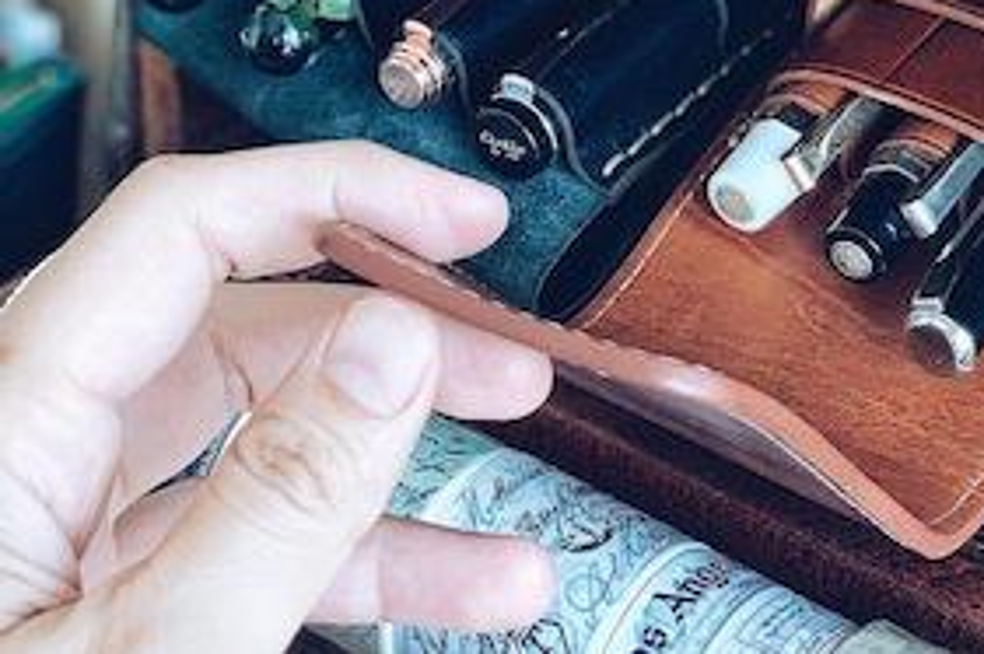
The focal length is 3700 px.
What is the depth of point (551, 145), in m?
0.742
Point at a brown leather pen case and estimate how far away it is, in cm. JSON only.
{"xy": [845, 340], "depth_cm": 71.6}
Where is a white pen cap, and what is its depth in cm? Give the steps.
Pixel: (754, 176)
Edges: (733, 225), (782, 120)
Span in the image = sqrt((782 - 733)**2 + (225 - 120)**2) = 116 px
Real span ~ 2.3 cm
Depth = focal length * real span / span in the image = 3700 * 2.3 / 116 = 73.4 cm
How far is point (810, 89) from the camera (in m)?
0.727
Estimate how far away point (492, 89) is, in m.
0.749
